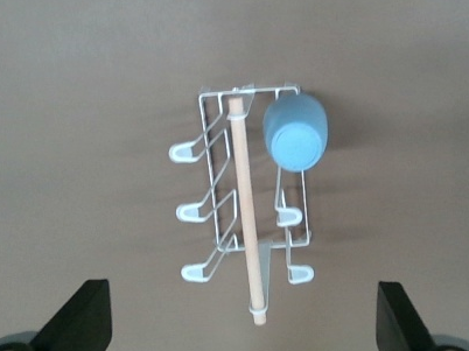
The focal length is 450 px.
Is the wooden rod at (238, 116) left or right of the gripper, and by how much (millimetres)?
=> 23 millimetres to the left.
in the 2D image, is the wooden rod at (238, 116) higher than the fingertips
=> Yes.
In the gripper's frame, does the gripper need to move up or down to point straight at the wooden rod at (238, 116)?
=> Up.
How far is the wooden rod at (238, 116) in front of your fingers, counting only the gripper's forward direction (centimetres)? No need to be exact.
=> 28 centimetres.
